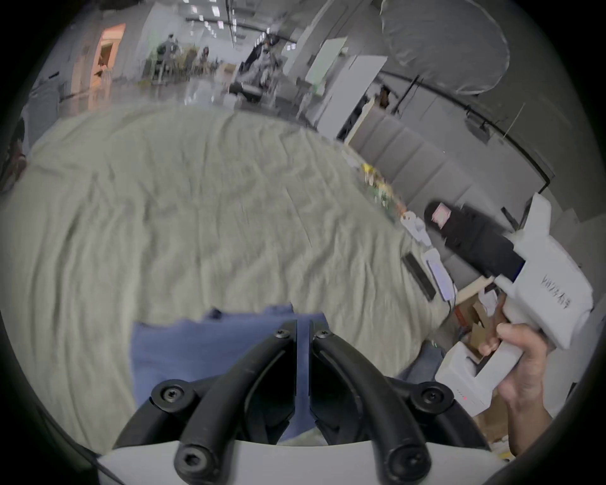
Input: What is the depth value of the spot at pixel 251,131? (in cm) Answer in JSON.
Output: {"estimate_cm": 59.5}
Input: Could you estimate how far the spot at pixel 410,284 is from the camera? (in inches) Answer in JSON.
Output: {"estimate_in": 16.9}
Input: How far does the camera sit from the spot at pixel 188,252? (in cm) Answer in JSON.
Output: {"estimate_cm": 22.4}
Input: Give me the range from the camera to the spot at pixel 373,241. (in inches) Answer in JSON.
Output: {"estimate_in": 18.4}
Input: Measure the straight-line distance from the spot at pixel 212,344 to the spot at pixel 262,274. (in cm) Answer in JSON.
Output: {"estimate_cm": 12.8}
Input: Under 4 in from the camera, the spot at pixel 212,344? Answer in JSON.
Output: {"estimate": false}
